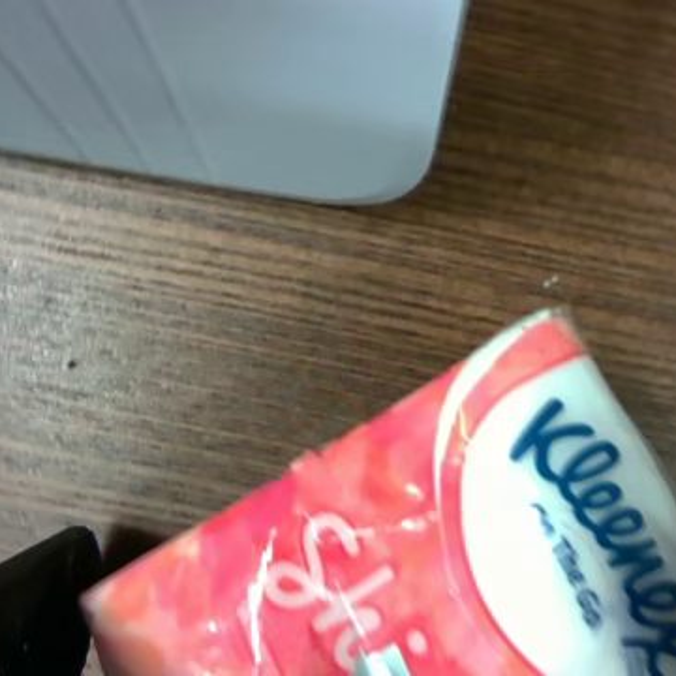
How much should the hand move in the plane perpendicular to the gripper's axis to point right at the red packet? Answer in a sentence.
Correction is 0.9 centimeters to the right and 2.1 centimeters up.
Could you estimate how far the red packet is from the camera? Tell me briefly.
Roughly 6.9 centimeters.
